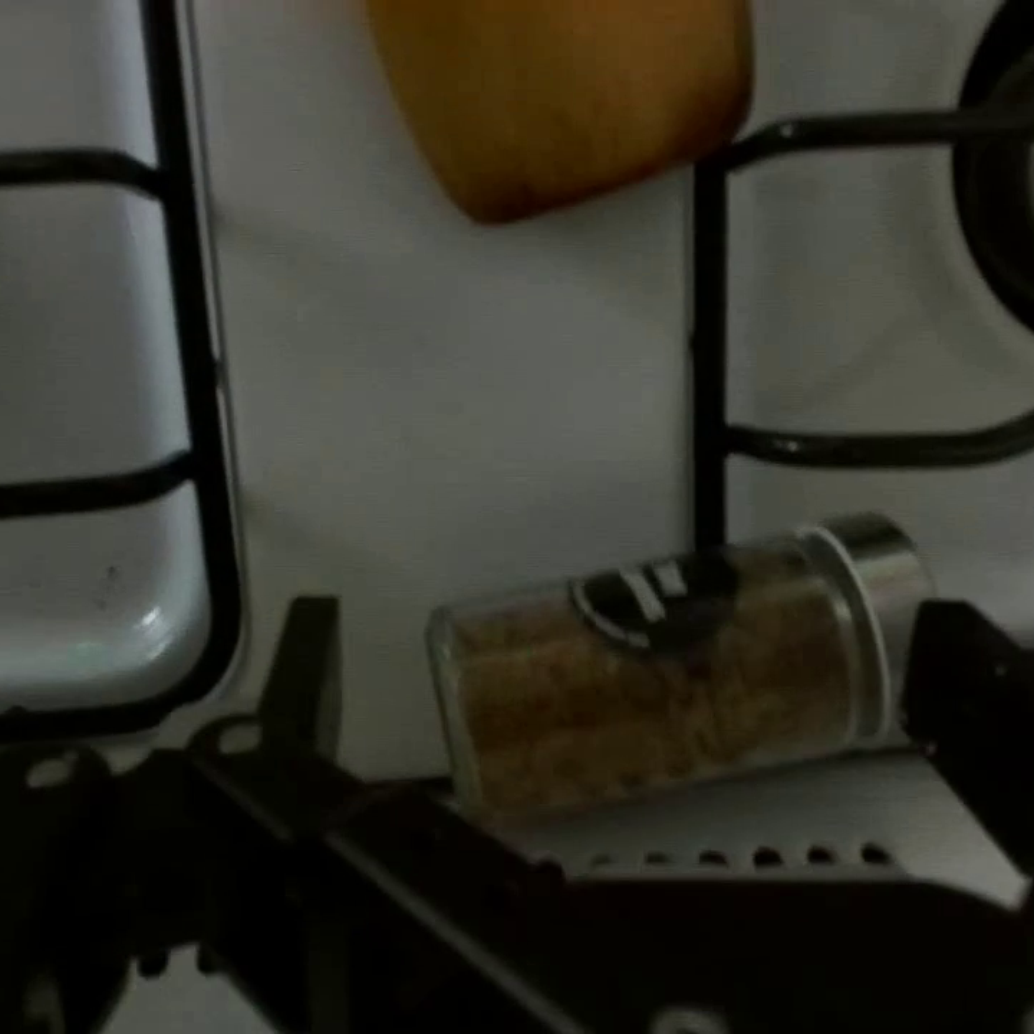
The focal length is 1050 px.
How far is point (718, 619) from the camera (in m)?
0.183
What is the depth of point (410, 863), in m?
0.088
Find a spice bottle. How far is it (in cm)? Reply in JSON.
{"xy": [651, 677], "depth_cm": 18.1}
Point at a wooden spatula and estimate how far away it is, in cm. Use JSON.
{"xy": [567, 95], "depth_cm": 19.7}
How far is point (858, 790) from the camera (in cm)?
23.1
